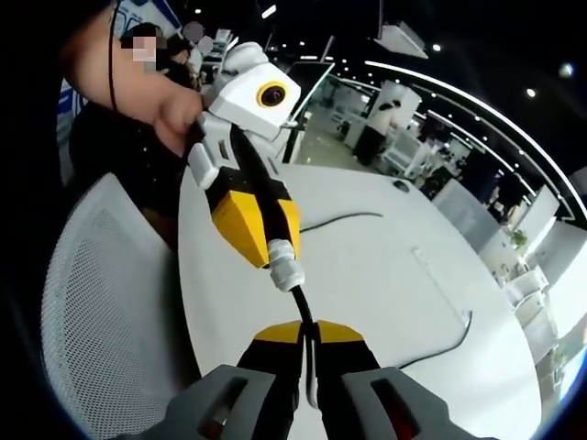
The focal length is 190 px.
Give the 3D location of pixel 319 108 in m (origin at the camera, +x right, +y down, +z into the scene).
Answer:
(0.442, -3.107, 4.362)

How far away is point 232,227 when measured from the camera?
0.360 ft

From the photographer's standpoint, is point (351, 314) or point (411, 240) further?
point (411, 240)

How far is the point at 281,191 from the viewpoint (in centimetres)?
14.7

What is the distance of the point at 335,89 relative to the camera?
406.5 centimetres

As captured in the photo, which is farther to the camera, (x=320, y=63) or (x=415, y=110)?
(x=415, y=110)

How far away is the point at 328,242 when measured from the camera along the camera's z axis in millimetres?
430

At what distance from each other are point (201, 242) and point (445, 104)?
546.5 cm

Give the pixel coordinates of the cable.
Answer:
(302, 307)

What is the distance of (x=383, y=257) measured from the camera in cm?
45.3

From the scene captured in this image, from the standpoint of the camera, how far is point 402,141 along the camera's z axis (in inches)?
92.83

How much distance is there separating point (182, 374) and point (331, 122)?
5.019 meters

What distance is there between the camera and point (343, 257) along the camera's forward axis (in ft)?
1.345

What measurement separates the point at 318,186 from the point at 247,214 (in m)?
0.518

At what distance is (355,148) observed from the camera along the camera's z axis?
3.460 meters

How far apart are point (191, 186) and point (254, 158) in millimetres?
364

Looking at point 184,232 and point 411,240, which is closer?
point 184,232

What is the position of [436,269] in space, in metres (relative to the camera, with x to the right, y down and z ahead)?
(0.416, 0.131, 0.491)
